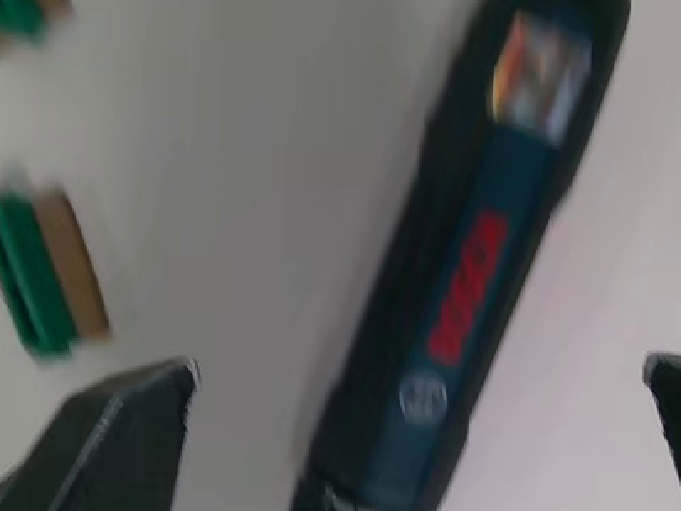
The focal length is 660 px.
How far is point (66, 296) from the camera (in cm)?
19.1
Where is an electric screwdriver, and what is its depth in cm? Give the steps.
Position in the image: (510, 123)
Edge pixels: (362, 321), (486, 371)
Span in the image = √((486 − 362)² + (371 − 321)²) = 134 px
True span ≈ 3.4 cm
Distance from the camera = focal length × true span ÷ span in the image = 660 × 3.4 ÷ 134 = 16.7 cm
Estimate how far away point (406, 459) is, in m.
0.17
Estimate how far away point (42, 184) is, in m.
0.20
